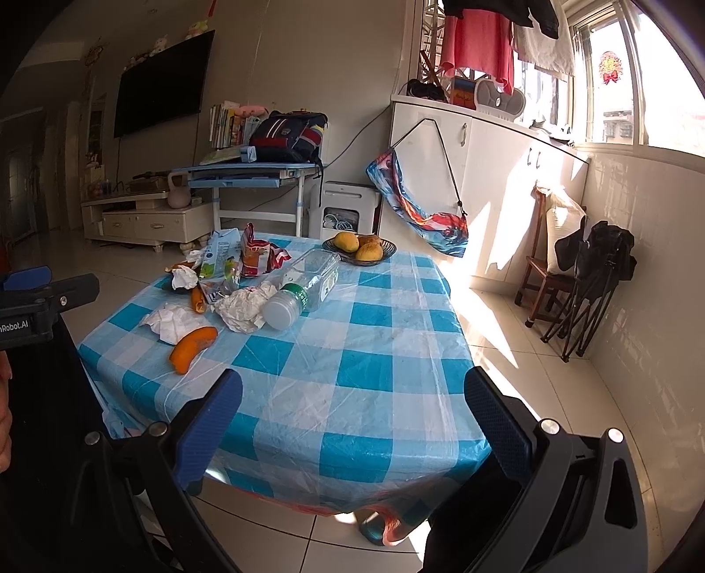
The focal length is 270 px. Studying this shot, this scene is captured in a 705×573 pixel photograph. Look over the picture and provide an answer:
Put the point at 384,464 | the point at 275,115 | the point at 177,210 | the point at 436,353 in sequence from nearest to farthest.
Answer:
the point at 384,464 < the point at 436,353 < the point at 275,115 < the point at 177,210

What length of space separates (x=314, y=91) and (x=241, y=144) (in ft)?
1.841

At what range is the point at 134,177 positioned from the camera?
1590mm

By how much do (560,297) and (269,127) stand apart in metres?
1.873

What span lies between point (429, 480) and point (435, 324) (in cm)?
22.1

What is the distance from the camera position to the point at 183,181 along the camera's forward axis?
1447 mm

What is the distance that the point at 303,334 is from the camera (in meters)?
0.324

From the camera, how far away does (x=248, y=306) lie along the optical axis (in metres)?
0.314

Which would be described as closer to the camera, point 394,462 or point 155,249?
point 394,462

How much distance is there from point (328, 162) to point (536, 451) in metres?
1.723

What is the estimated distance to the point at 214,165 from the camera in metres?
1.153

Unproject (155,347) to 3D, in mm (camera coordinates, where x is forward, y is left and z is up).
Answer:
(257, 235, -62)

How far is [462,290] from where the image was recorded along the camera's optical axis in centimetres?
149.6

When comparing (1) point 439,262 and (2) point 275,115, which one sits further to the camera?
(1) point 439,262

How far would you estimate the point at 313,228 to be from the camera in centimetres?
149.9

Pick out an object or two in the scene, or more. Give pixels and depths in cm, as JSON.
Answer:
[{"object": "table", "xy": [375, 352], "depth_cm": 30.4}, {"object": "bottle", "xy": [304, 287], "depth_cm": 34.2}, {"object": "peel", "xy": [192, 343], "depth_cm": 25.3}]

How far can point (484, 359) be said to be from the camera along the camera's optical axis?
98.4 centimetres

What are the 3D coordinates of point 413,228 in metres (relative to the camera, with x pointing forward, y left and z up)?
(1.351, -0.313, 0.347)
